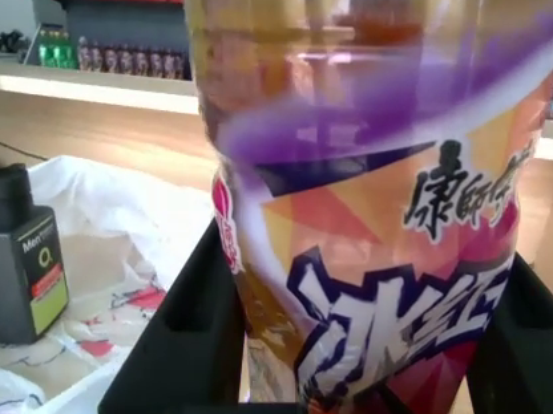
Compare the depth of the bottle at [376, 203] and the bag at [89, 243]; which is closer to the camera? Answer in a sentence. Out of the bottle at [376, 203] and the bag at [89, 243], closest to the camera is the bottle.
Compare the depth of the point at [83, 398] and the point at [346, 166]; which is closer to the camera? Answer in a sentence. Out of the point at [83, 398] and the point at [346, 166], closest to the camera is the point at [346, 166].
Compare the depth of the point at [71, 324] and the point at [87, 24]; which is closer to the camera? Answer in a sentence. Out of the point at [71, 324] and the point at [87, 24], closest to the camera is the point at [71, 324].
